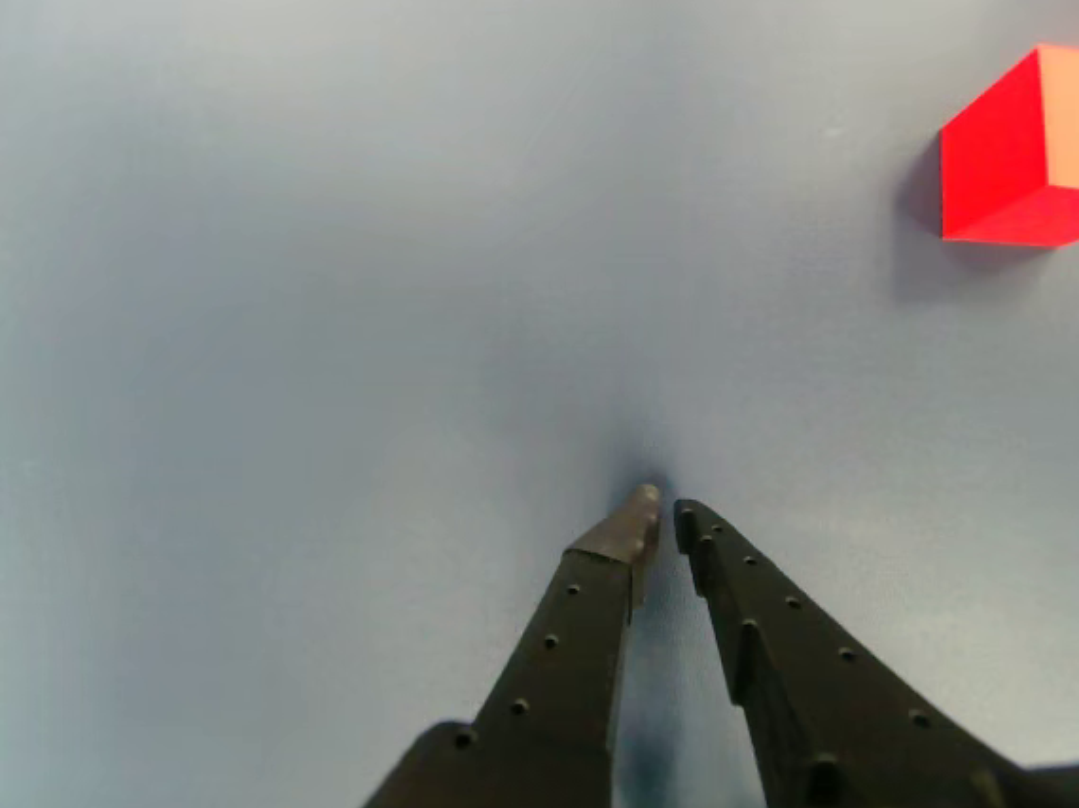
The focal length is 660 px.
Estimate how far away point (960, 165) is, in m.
0.150
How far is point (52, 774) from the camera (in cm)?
14.9
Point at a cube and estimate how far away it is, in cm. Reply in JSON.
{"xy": [1070, 148], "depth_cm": 12.2}
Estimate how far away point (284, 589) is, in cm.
15.2
